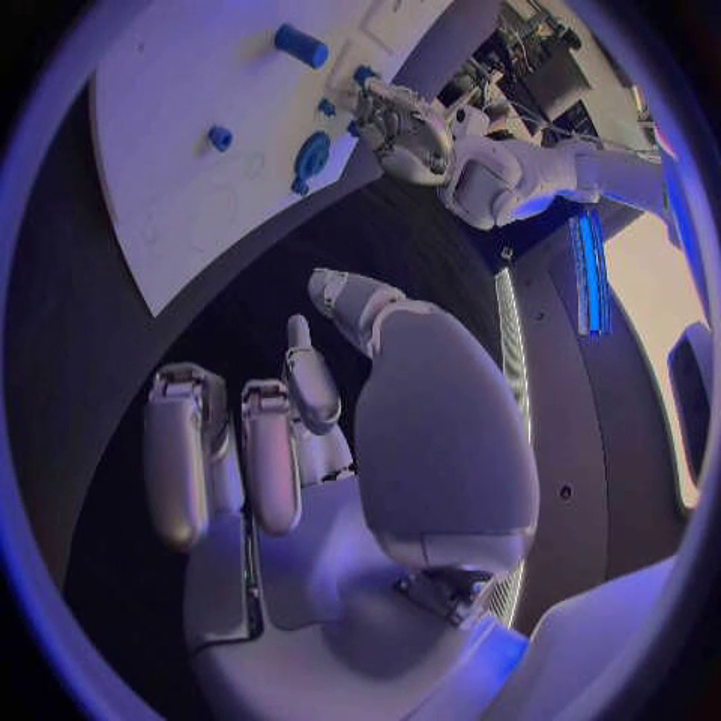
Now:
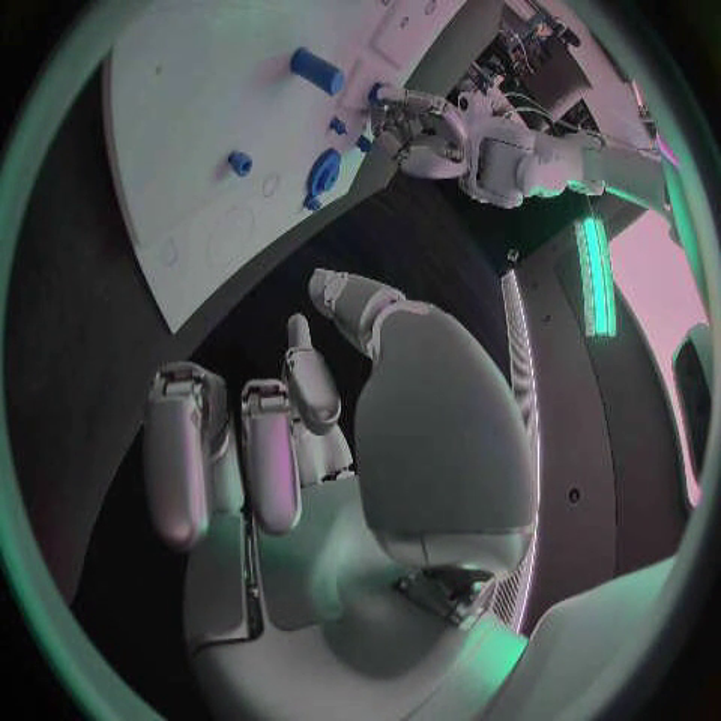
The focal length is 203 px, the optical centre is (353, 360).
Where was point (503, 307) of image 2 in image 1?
[497, 305]
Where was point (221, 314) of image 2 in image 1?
[206, 299]
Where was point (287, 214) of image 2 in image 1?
[274, 197]
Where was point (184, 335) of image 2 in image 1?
[165, 320]
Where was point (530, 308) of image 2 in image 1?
[524, 307]
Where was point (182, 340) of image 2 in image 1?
[164, 325]
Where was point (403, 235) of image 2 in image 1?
[397, 228]
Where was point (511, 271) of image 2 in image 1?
[505, 269]
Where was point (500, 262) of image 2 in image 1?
[494, 260]
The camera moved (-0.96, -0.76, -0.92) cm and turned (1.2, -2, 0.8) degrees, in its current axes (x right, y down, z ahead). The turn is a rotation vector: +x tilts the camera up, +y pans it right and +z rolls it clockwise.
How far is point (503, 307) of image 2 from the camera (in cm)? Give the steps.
Same point in image 1: (497, 305)
Lens distortion: too large to triangulate
Depth by eye ≈ 206.4 cm
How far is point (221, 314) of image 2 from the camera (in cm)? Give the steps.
Same point in image 1: (206, 299)
Lens distortion: too large to triangulate
Depth by eye ≈ 26.4 cm
